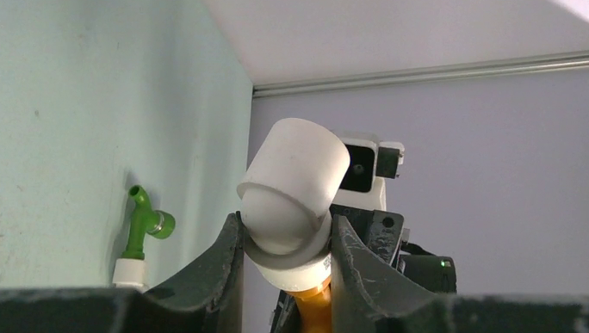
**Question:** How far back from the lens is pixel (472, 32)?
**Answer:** 0.849 metres

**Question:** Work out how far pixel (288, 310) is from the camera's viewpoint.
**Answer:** 0.203 metres

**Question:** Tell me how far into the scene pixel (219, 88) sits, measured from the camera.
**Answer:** 0.803 metres

